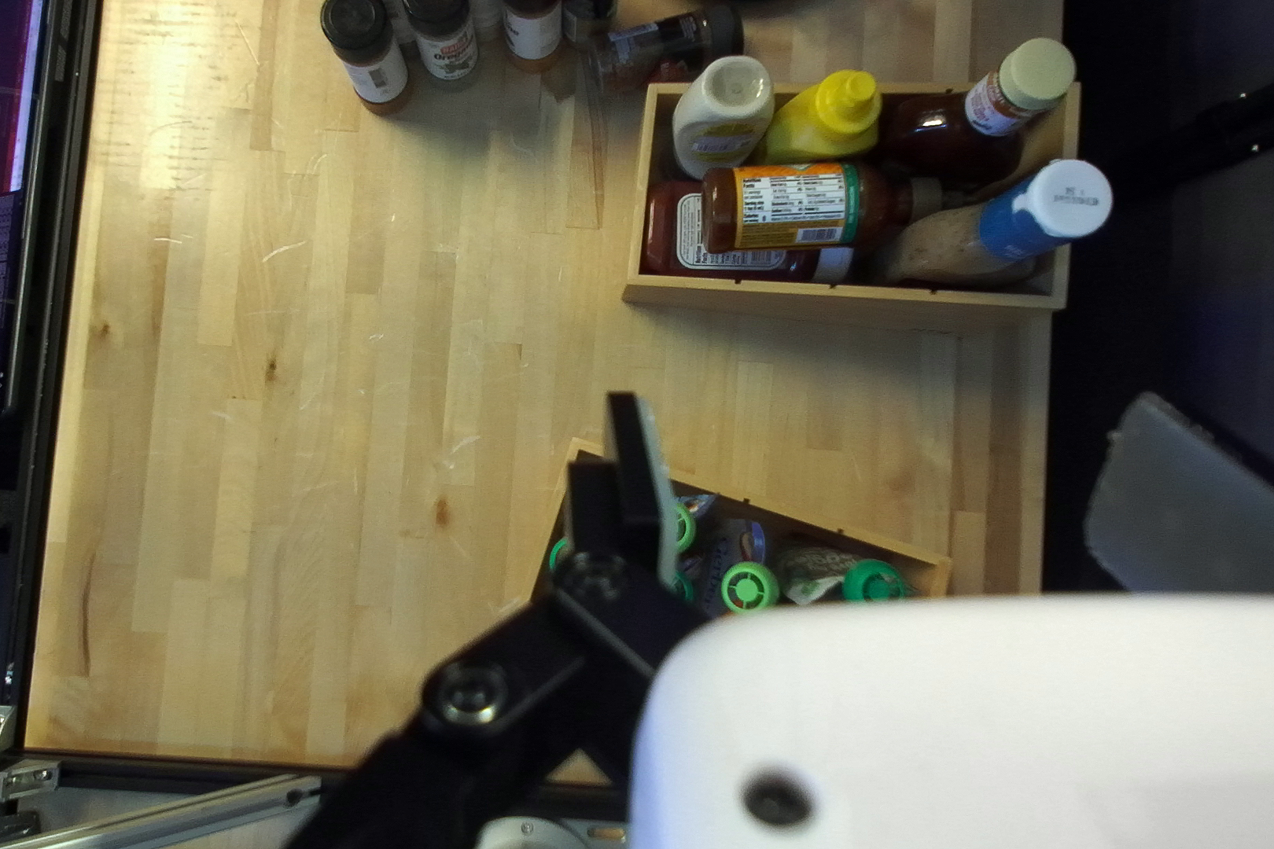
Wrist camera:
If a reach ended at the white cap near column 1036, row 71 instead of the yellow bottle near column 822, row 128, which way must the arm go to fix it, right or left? left
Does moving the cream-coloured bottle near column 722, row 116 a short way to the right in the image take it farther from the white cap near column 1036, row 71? no
